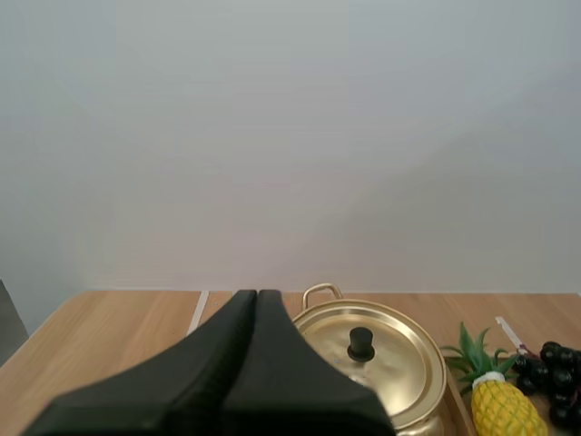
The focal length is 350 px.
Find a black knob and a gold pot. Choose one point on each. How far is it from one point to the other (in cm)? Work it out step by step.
Black knob: at (361, 351), depth ≈ 35.2 cm
Gold pot: at (388, 354), depth ≈ 36.3 cm
Gap across the image ≈ 3.0 cm
Depth gap = 36.3 - 35.2 = 1.1 cm
Distance = √(gap across the image² + depth gap²) = √(3.0² + 1.1²) = 3.2 cm
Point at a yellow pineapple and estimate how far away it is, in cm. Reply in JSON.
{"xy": [503, 412], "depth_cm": 31.5}
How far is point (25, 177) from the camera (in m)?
0.496
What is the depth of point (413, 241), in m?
0.534
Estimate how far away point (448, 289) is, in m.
0.573
